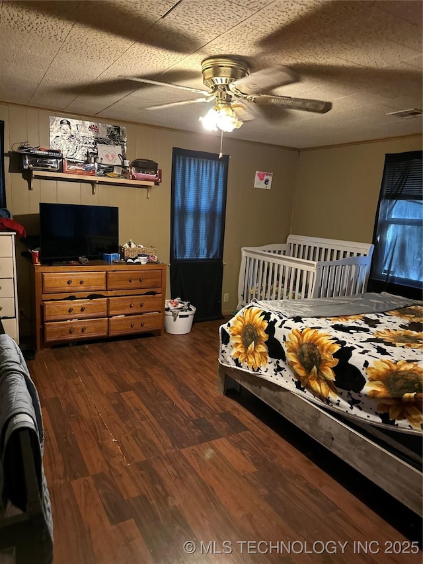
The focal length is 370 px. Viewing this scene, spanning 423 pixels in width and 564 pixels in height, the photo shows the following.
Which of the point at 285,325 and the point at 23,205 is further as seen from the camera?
the point at 23,205

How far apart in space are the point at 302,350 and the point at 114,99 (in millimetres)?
2429

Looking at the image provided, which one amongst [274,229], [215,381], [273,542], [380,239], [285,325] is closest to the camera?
[273,542]

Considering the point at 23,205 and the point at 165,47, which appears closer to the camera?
the point at 165,47

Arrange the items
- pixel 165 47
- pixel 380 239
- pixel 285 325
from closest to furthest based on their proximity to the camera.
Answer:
pixel 165 47 < pixel 285 325 < pixel 380 239

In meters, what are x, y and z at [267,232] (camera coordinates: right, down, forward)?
(0.75, -0.66, 4.99)

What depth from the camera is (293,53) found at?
1938 millimetres

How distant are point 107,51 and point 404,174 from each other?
2958 mm

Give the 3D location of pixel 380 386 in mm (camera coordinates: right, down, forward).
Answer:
(812, 502, 1798)

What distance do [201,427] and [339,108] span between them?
2549 millimetres

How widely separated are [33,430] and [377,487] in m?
1.84

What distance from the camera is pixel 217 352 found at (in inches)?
145

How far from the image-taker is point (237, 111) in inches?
121

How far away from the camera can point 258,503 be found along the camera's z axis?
1824 mm

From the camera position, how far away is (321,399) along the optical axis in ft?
6.81

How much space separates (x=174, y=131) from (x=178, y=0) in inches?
106

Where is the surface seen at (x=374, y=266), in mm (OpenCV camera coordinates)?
(1744, -170, 4000)

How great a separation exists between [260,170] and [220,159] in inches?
23.7

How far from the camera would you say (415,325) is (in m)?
2.56

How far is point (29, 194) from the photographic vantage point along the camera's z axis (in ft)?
11.7

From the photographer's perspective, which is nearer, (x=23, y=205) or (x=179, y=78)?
(x=179, y=78)

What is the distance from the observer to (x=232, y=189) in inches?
181

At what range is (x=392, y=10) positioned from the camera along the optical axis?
1.46 metres
